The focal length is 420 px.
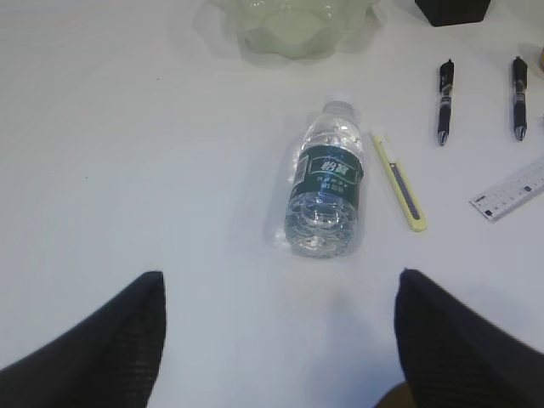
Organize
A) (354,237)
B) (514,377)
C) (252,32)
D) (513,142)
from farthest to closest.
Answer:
(252,32)
(513,142)
(354,237)
(514,377)

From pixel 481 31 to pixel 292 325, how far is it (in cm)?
48.2

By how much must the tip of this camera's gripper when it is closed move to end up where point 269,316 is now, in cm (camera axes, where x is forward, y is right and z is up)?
(22.0, -0.4, -7.1)

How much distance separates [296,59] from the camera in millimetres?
543

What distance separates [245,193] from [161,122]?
142mm

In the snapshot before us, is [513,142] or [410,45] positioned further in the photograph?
[410,45]

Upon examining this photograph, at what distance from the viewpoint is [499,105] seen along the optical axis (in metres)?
0.482

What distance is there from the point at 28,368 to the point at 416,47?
22.70 inches

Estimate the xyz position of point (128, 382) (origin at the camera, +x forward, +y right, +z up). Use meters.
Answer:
(0.094, -0.032, -0.043)

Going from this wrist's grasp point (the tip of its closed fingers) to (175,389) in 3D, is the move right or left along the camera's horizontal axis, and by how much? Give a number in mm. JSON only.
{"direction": "left", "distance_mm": 73}

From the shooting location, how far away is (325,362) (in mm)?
318

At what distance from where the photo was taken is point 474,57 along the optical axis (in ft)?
1.762

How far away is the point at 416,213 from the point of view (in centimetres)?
39.0

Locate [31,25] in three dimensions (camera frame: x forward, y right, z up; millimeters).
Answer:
(602, -345, 234)

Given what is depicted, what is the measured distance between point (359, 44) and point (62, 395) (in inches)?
22.19

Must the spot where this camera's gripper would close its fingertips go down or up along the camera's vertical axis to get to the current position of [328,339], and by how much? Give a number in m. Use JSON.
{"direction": "down", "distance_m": 0.085}

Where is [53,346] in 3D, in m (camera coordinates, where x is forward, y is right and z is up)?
(0.080, -0.042, -0.030)

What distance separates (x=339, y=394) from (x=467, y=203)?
215 millimetres

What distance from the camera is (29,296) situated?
356mm

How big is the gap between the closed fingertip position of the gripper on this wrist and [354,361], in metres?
0.228

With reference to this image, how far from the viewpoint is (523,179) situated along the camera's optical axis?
16.41 inches

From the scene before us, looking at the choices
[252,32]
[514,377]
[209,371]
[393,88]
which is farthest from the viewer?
[252,32]

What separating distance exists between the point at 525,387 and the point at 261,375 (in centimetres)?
27.4

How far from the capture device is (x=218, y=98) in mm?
502

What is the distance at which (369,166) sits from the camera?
1.419 ft

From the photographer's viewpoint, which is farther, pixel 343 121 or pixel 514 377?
pixel 343 121

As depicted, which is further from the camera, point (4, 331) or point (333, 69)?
point (333, 69)
